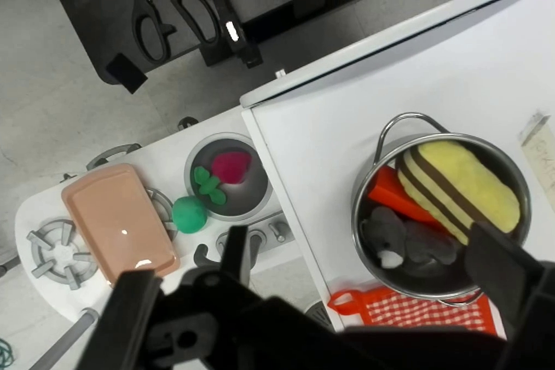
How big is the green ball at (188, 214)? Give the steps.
Real span ~ 6.6 cm
Edges: (180, 197), (197, 231)
Span in the image = sqrt((197 - 180)**2 + (231 - 197)**2) = 38 px
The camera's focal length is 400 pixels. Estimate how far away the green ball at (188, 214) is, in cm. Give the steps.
Distance = focal length * real span / span in the image = 400 * 6.6 / 38 = 69.5 cm
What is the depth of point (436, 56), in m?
0.303
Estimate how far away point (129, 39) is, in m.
0.438
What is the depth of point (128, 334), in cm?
8.8
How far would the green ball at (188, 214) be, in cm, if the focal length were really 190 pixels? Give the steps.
Distance = focal length * real span / span in the image = 190 * 6.6 / 38 = 33.0 cm
